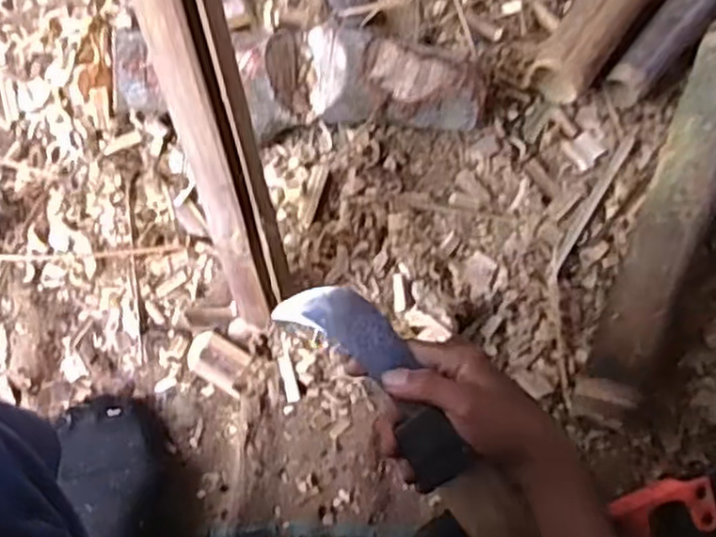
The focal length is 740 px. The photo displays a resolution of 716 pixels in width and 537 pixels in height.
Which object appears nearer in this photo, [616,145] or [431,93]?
[431,93]

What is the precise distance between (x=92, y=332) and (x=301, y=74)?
295 millimetres

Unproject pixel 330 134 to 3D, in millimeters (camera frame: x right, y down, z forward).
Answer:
(-27, -126, 711)

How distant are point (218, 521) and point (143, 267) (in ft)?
0.766

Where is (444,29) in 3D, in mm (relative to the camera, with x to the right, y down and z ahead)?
(84, -233, 743)

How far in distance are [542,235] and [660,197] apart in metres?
0.112

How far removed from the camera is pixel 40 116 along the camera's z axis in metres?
0.655

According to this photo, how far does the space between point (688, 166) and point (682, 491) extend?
0.982ft

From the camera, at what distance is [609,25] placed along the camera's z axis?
0.721m

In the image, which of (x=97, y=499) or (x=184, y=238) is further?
(x=184, y=238)

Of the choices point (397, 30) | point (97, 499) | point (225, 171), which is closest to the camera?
point (225, 171)

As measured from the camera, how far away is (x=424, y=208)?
0.721 m

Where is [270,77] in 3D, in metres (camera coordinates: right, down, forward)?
(-0.076, -0.165, 0.646)

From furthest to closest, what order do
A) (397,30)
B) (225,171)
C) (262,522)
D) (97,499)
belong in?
1. (397,30)
2. (262,522)
3. (97,499)
4. (225,171)

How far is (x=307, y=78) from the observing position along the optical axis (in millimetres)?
673

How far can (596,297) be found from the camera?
74.4cm

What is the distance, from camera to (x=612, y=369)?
0.688 metres

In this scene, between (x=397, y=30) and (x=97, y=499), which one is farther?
(x=397, y=30)

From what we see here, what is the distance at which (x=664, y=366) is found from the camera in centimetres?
73.7

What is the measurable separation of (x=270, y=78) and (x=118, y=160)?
15.6 cm

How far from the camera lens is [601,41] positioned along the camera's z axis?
71.6cm

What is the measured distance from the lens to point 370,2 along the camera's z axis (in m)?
0.729

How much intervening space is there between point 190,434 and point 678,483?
446 mm
